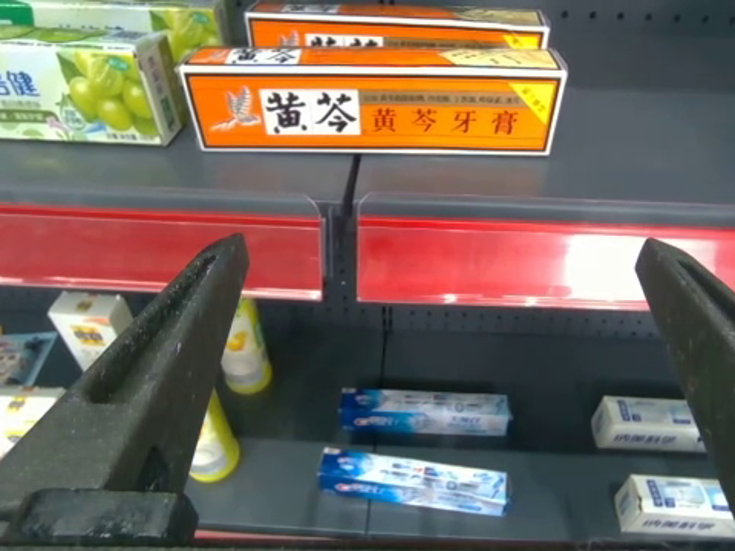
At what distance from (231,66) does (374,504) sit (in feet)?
1.572

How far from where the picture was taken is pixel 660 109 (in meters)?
0.314

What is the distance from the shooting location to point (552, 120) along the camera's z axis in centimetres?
25.3

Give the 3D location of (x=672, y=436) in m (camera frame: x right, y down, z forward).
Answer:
(0.356, 0.188, 0.550)

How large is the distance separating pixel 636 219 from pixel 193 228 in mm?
210

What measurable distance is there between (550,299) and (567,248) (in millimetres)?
27

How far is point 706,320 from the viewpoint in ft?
0.306

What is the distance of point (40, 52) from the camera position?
0.258 metres

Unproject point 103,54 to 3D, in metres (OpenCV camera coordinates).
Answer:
(-0.130, -0.109, 0.255)

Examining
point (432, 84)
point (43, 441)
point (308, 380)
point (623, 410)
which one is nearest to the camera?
point (43, 441)

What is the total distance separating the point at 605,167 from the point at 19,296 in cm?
85.0

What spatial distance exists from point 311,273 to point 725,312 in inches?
7.26

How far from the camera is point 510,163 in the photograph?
0.863ft

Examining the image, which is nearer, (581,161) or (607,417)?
(581,161)

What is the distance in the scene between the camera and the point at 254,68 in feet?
0.818

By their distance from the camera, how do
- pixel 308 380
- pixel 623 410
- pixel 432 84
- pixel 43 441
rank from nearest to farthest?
1. pixel 43 441
2. pixel 432 84
3. pixel 623 410
4. pixel 308 380

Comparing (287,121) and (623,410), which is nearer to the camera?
(287,121)

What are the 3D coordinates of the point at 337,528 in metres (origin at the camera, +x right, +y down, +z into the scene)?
(-0.031, 0.273, 0.534)

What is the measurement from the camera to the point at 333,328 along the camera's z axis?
73.9 cm

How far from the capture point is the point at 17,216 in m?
0.252

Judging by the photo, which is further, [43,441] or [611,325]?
[611,325]

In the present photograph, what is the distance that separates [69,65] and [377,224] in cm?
17.6

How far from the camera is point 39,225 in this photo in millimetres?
253
